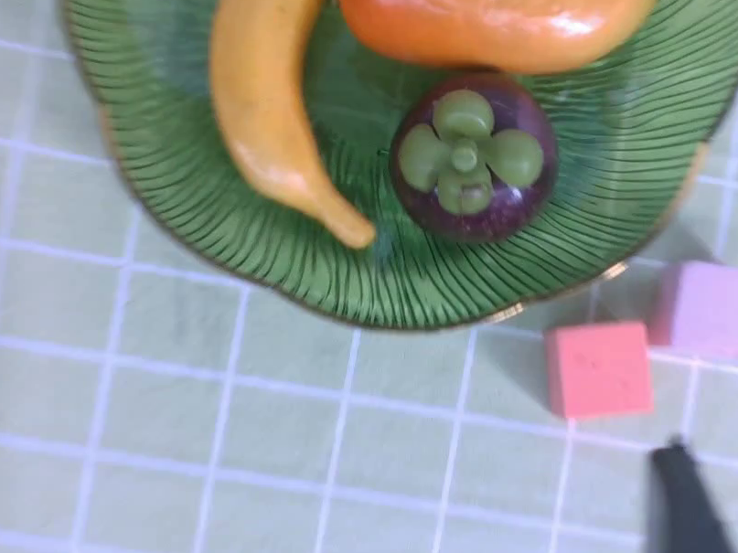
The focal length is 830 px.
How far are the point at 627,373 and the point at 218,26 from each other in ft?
0.654

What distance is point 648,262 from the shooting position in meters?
0.338

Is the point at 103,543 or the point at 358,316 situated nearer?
the point at 358,316

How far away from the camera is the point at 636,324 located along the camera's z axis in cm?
30.4

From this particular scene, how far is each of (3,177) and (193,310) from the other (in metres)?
0.093

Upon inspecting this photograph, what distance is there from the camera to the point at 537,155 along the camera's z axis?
0.285m

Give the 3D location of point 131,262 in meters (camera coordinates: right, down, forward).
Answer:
(-0.096, -0.005, 0.355)

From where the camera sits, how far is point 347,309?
31.3 centimetres

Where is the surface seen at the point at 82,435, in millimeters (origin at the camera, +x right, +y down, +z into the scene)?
(-116, 65, 354)

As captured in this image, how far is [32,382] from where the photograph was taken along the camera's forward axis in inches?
14.05

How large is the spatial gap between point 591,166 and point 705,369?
0.098 metres

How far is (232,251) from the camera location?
31.9cm

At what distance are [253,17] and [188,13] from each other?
42 millimetres

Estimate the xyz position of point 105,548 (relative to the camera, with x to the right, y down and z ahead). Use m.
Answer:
(-0.107, 0.112, 0.352)

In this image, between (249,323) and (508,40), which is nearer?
(508,40)

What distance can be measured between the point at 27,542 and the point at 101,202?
0.465ft

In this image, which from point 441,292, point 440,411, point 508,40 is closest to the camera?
point 508,40

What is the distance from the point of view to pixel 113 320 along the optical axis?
355 millimetres

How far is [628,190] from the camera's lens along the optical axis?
318mm

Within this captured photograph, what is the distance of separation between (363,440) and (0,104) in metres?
0.200

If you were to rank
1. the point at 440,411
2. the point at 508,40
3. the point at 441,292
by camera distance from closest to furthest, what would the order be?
the point at 508,40, the point at 441,292, the point at 440,411

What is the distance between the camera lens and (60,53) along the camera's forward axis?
359 mm

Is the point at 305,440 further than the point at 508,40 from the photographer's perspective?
Yes
